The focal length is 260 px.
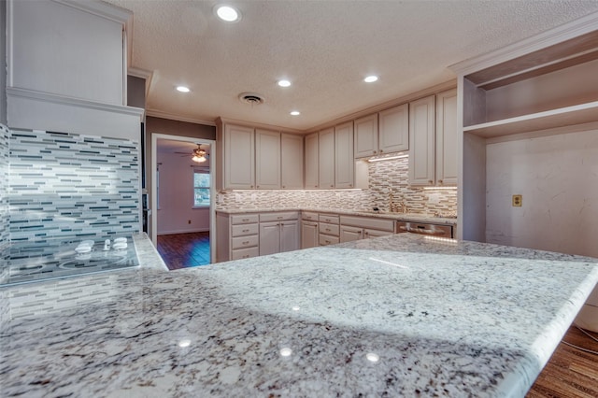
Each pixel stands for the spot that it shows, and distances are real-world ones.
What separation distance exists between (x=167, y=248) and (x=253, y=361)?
6029mm

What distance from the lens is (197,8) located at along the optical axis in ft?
5.34

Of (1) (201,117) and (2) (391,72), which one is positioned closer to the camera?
(2) (391,72)

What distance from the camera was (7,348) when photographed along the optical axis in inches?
16.6

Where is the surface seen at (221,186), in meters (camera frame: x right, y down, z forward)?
(-1.18, -0.19, 4.01)

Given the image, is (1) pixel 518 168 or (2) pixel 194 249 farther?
(2) pixel 194 249

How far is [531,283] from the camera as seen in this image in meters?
0.75

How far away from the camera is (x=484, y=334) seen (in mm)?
484

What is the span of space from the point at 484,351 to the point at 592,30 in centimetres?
247

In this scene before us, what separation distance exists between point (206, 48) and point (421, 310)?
229 cm

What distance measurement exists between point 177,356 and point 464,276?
0.81m

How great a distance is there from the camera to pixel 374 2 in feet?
5.16

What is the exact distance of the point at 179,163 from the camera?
799cm

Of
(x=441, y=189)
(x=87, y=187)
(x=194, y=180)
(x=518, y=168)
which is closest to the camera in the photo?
(x=87, y=187)

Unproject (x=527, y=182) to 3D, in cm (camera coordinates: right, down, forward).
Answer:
(208, -15, 237)

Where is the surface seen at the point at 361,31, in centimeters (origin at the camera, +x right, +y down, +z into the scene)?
(44, -118, 184)

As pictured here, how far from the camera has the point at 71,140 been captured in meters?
1.43

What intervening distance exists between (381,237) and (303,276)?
0.79 meters

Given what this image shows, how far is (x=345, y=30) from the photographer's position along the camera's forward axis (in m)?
1.83

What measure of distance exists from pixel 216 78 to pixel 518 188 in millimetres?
3060

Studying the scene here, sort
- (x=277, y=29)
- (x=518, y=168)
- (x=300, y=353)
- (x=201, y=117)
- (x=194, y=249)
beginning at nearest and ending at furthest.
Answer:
(x=300, y=353), (x=277, y=29), (x=518, y=168), (x=201, y=117), (x=194, y=249)

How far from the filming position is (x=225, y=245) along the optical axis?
3898 millimetres

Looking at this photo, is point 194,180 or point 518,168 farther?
point 194,180
